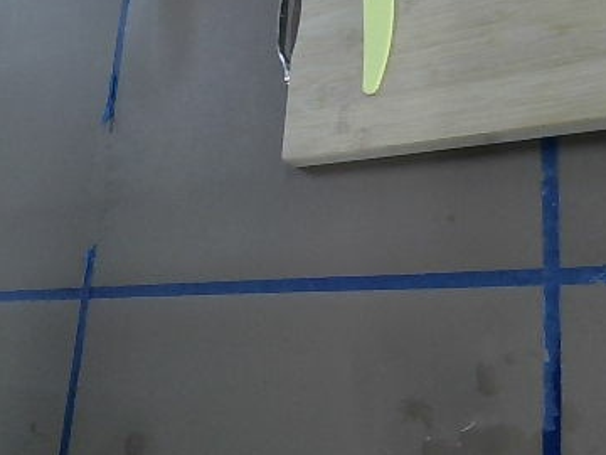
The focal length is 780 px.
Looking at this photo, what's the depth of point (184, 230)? around 0.618 m
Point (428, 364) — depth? around 0.467 m
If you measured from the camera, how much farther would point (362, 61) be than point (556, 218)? around 0.086 m
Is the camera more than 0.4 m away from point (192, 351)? yep
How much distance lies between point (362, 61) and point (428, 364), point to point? around 0.207 m
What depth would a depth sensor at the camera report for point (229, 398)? around 0.551 m
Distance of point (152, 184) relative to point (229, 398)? around 0.199 m
